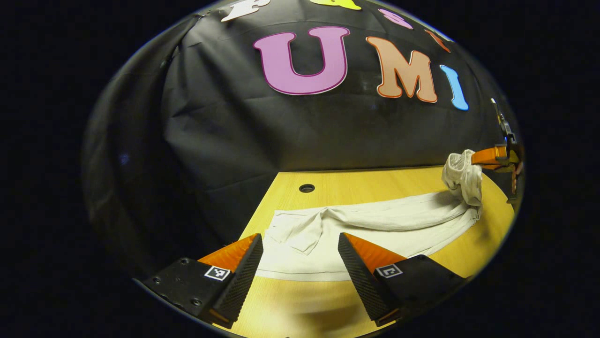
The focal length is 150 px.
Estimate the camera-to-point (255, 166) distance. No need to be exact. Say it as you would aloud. Five hundred eighty millimetres
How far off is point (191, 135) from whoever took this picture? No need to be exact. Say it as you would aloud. Four hundred forty-two millimetres
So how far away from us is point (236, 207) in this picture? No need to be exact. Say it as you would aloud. Six hundred twenty-seven millimetres
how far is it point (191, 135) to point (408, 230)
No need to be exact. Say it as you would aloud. Seven hundred sixty-two millimetres
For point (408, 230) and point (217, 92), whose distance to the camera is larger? Point (217, 92)
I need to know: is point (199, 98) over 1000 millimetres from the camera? No
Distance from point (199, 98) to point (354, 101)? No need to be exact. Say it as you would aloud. Five hundred forty-one millimetres
